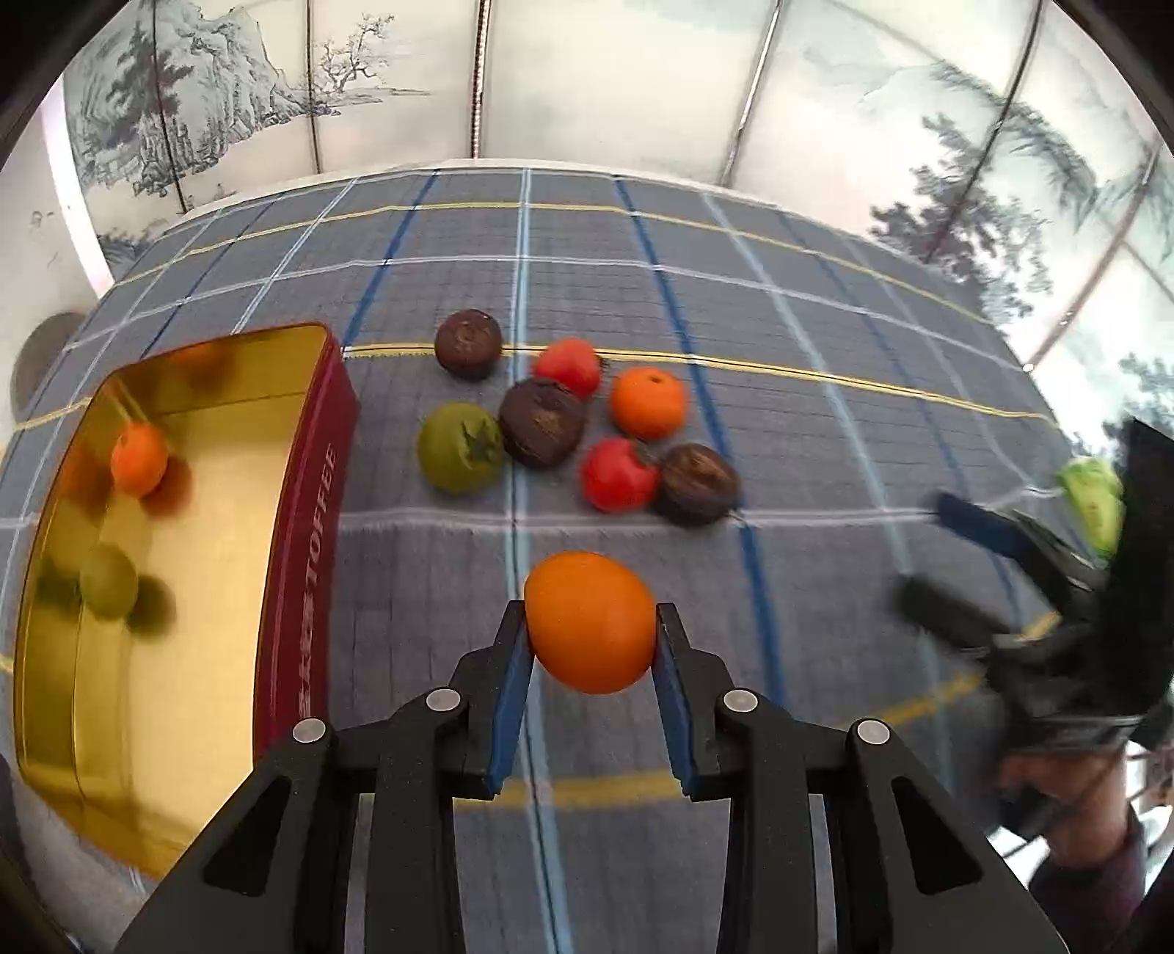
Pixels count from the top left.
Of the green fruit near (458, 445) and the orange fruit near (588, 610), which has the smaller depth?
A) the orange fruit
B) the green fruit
A
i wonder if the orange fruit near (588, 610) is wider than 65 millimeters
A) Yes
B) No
B
